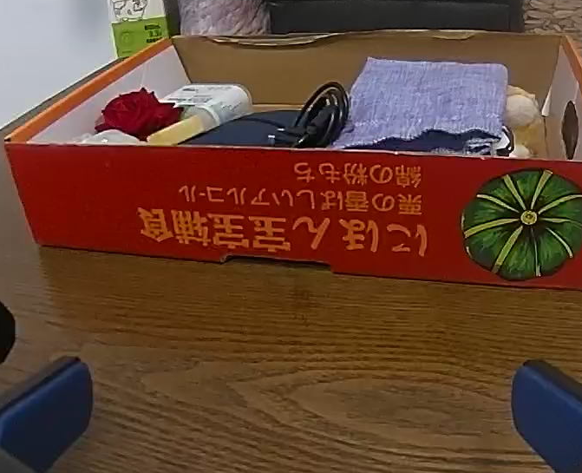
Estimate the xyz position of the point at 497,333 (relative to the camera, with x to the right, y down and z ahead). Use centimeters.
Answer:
(9.2, 4.4, 27.8)

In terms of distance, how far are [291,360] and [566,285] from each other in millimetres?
138

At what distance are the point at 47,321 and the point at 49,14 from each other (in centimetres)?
74.2

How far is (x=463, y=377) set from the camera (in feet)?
0.843

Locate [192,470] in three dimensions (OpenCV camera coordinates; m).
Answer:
(-0.037, 0.088, 0.231)

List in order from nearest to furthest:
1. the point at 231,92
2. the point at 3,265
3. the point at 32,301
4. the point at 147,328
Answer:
1. the point at 147,328
2. the point at 32,301
3. the point at 3,265
4. the point at 231,92

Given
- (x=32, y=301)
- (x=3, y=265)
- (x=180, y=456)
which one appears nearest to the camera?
(x=180, y=456)

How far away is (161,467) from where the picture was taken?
0.763 ft

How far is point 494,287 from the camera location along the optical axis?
30.6 cm

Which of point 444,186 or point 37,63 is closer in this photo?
point 444,186

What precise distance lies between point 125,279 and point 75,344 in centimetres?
5.6

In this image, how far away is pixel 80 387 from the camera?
0.132 m

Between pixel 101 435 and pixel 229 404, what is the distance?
5.5 centimetres

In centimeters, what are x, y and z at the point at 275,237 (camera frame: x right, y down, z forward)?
(-0.8, 0.0, 32.6)

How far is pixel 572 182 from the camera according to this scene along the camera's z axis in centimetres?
26.4

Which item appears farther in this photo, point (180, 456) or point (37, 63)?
point (37, 63)

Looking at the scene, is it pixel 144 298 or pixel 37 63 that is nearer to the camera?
pixel 144 298

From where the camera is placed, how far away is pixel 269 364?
10.98 inches

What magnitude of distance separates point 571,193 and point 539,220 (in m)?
0.020

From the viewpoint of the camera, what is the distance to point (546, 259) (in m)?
0.289

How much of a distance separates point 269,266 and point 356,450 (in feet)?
0.434

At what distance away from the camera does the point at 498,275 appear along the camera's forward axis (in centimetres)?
30.2

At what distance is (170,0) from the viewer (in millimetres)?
752
